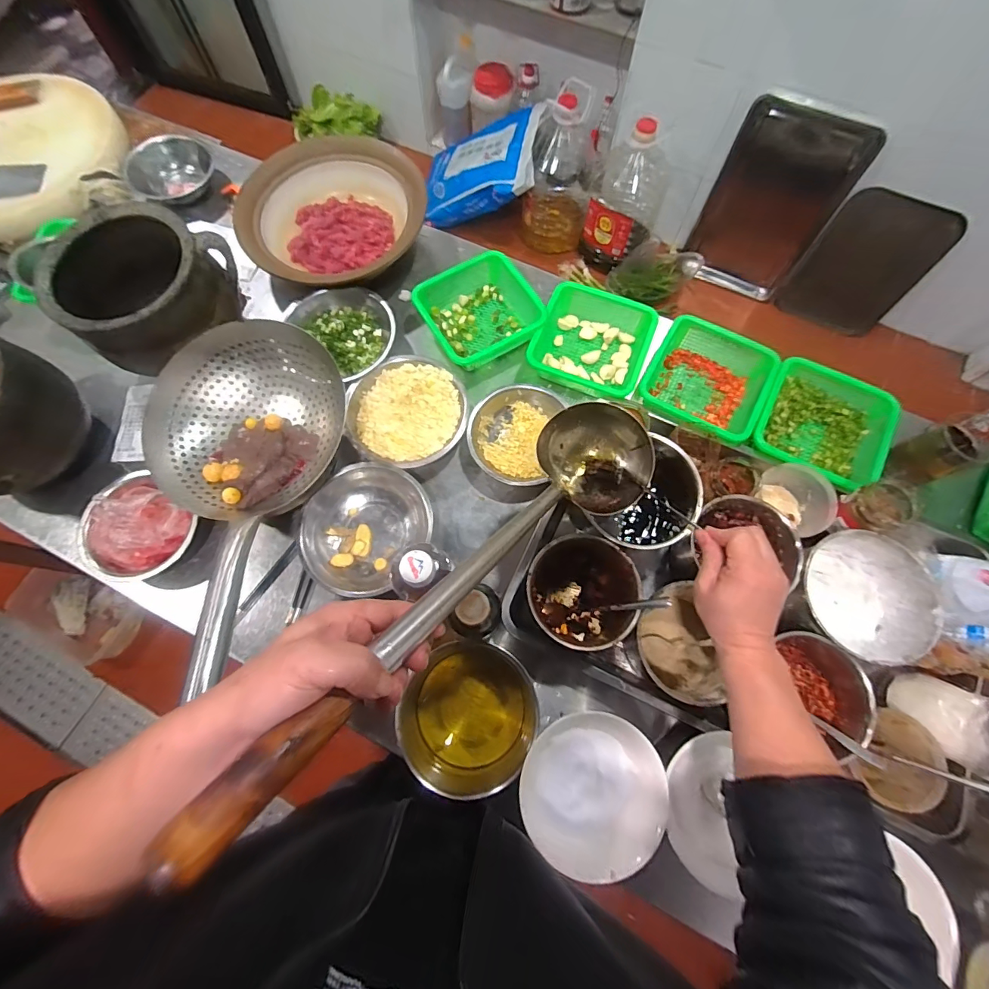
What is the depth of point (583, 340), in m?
0.69
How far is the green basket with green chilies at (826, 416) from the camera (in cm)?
67.0
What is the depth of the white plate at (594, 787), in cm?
46.8
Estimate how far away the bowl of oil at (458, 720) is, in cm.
52.0
